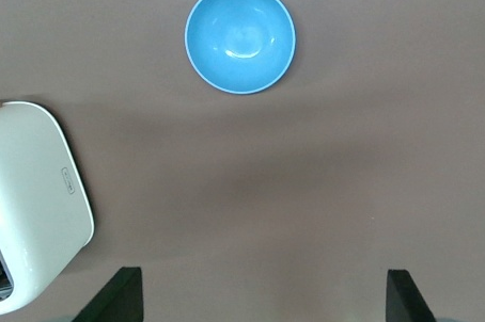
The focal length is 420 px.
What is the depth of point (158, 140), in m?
0.593
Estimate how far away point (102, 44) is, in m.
0.555
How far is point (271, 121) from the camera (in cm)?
59.0
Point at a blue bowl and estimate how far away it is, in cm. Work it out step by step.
Location: (240, 39)
Edge pixels: (185, 38), (295, 38)
Size in pixels = 295 - 185 = 110 px
Actual size ≈ 13.7 cm
Depth = focal length × actual size / size in pixels = 420 × 13.7 / 110 = 52.3 cm
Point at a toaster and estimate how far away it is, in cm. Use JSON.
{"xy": [19, 215], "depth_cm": 46.3}
